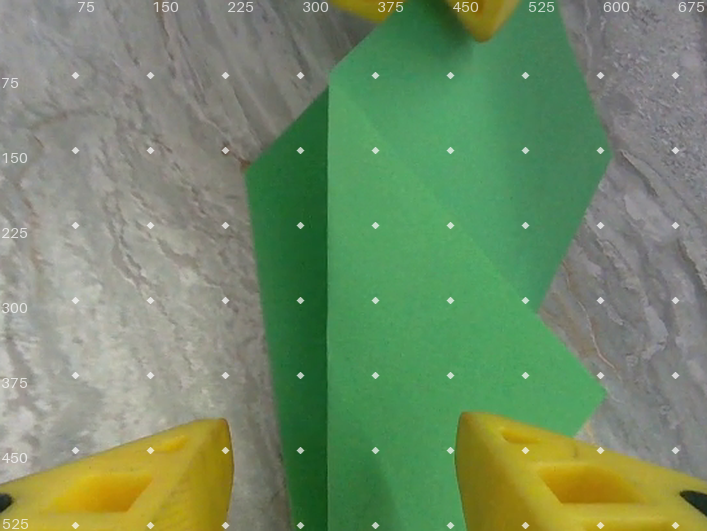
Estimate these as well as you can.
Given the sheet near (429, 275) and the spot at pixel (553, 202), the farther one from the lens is the spot at pixel (553, 202).
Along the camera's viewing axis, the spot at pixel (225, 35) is 0.164 meters out.
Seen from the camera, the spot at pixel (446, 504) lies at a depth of 0.116 meters.
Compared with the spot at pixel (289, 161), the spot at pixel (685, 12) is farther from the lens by 0.098 meters.
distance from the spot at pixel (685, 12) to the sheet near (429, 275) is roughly 0.228 meters
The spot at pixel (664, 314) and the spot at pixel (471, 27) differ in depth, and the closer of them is the spot at pixel (471, 27).
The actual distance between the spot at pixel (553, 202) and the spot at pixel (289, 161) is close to 0.086 meters.
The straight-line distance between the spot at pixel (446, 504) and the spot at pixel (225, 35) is 0.153 meters.
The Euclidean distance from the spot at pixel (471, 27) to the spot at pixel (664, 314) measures 0.123 meters.
